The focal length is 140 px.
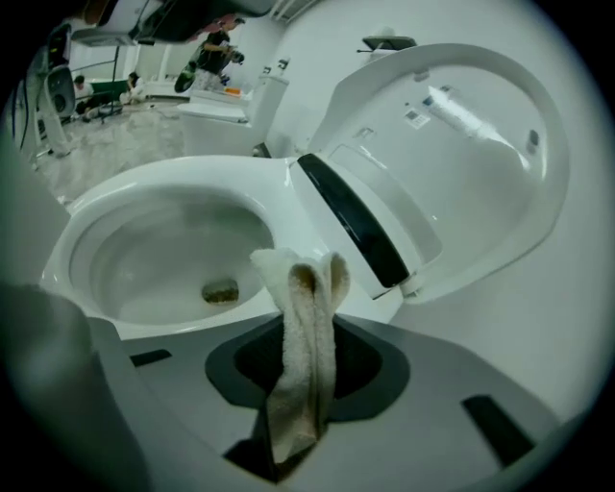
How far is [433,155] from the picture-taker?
178 mm

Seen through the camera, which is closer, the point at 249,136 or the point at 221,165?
the point at 221,165

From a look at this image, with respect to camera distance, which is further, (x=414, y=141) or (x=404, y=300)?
(x=414, y=141)

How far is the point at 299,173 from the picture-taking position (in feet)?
0.87

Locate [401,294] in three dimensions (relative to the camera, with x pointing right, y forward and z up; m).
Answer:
(0.126, 0.175, -0.070)

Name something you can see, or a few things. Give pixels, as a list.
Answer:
- cloth (299, 385)

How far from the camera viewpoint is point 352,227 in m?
0.19

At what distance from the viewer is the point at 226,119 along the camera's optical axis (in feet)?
1.90

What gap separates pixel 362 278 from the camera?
17.5 cm

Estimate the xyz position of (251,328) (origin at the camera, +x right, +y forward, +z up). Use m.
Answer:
(-0.034, 0.075, -0.050)

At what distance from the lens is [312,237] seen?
0.21 metres

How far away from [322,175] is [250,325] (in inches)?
9.59

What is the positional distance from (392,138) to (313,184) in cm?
18.6

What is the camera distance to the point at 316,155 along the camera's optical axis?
0.29 m

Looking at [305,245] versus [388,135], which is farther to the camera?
[388,135]

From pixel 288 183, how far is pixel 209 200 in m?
0.15

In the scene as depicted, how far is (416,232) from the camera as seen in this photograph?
0.21 metres

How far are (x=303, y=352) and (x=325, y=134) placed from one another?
0.40 metres
